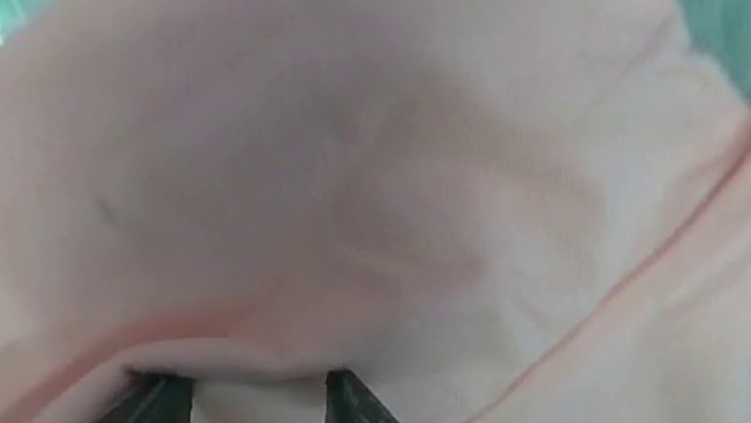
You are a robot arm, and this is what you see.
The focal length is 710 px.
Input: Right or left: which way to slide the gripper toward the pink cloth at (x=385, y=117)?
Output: right
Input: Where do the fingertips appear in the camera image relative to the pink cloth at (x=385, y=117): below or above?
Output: below
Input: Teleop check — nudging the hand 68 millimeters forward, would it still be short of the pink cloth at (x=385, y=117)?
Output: no
